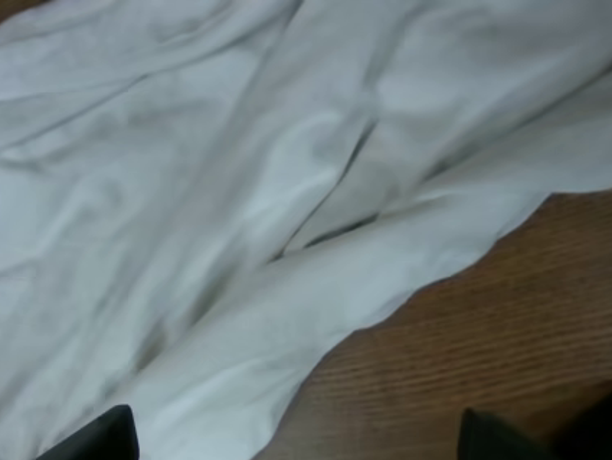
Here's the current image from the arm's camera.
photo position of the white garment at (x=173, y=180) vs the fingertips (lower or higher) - Higher
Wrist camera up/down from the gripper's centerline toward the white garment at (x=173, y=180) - Up
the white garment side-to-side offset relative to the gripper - 6.0 centimeters left
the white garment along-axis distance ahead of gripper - 12.8 centimeters
